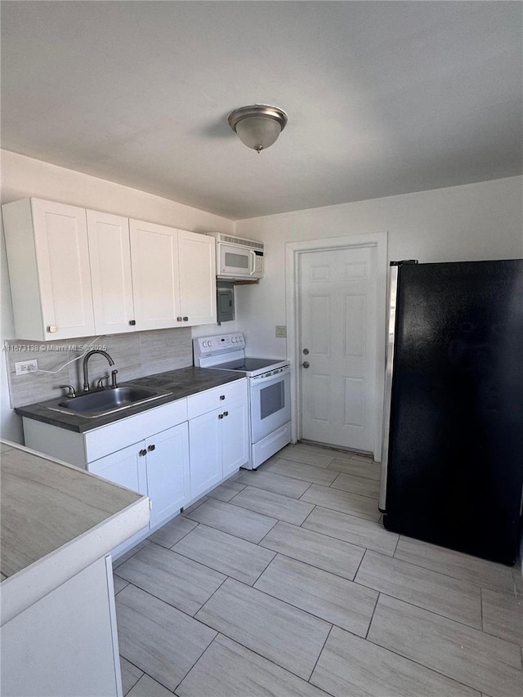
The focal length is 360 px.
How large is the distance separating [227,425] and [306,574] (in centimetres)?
120

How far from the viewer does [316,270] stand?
11.6 feet

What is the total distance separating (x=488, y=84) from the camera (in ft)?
4.70

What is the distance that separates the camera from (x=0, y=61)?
123 centimetres

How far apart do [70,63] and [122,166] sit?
1.00 metres

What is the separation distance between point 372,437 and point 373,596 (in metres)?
1.70

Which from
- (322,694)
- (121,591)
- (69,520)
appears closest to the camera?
(69,520)

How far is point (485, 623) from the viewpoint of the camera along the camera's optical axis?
1.69 metres

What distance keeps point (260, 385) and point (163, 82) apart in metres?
2.29

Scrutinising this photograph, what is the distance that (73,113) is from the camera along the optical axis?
159 cm

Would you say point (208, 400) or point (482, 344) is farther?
point (208, 400)

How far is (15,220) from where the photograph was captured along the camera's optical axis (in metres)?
1.94

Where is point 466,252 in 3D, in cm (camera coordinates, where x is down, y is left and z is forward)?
(-75, -159, 278)

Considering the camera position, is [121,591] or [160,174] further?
[160,174]

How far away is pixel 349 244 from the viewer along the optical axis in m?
3.26

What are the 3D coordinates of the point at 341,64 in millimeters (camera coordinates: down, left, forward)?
(-1031, -290, 1302)

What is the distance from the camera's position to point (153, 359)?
298cm

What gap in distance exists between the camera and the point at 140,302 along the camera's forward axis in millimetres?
2502

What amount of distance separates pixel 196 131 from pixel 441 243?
2089mm

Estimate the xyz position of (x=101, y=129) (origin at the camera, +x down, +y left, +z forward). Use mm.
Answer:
(-1066, 777, 1741)

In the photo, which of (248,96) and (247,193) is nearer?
(248,96)

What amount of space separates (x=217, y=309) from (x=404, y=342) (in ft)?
6.41

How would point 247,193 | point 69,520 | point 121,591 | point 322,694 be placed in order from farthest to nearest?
point 247,193, point 121,591, point 322,694, point 69,520
